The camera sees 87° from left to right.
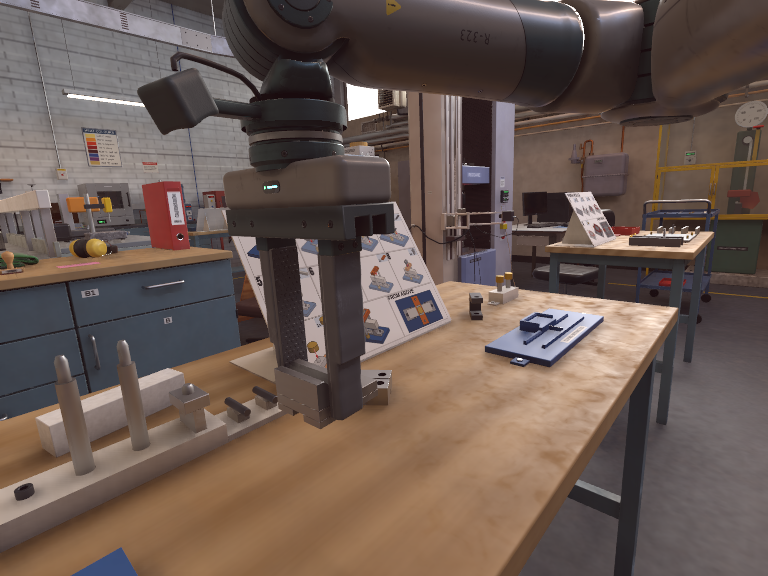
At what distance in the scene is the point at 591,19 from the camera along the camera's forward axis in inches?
12.45

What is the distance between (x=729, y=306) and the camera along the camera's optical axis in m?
3.715

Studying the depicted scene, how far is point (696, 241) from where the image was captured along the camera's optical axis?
2.025 metres

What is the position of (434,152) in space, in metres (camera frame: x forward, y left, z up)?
(3.238, -0.403, 1.083)

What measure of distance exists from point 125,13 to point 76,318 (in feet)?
9.695

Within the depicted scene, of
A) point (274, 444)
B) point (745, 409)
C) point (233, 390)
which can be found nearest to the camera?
point (274, 444)

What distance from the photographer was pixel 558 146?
5.945 meters

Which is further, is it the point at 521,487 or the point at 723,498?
the point at 723,498

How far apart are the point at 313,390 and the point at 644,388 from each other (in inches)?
37.62

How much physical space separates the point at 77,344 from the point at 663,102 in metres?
1.750

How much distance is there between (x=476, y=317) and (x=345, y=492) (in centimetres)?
58.2

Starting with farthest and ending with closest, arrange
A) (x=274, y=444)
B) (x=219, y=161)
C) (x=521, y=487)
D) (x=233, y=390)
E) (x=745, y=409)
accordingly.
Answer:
(x=219, y=161) > (x=745, y=409) > (x=233, y=390) > (x=274, y=444) > (x=521, y=487)

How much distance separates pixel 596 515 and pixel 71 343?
6.291ft

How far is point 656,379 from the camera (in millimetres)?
2362

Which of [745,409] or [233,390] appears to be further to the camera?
[745,409]

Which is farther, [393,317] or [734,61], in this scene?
[393,317]

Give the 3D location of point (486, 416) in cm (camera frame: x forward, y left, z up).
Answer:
(50.7, -12.8, -16.1)

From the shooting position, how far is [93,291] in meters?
1.450

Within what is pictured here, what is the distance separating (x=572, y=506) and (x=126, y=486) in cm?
150.4

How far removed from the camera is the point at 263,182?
0.881 feet

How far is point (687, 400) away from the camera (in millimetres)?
2115

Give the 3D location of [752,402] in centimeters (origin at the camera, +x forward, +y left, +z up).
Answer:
(206.7, -188.0, -58.4)

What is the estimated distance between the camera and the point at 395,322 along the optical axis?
77.9cm
